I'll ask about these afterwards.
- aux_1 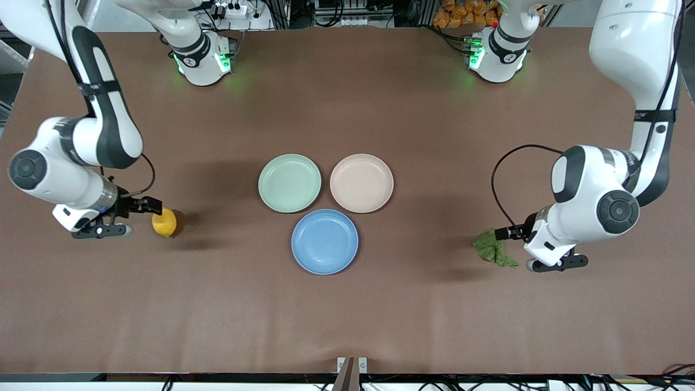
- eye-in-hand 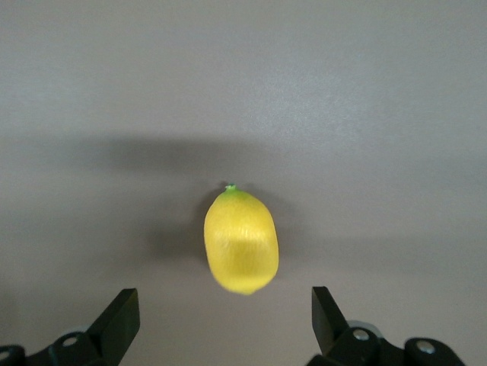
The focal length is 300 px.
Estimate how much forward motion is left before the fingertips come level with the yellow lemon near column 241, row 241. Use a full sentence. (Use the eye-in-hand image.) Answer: The axial distance from the jaws to the yellow lemon near column 241, row 241 is 2.5 in.
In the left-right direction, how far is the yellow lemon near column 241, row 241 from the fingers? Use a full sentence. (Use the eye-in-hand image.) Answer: The left-right offset of the yellow lemon near column 241, row 241 with respect to the end effector is 0.3 in to the right.
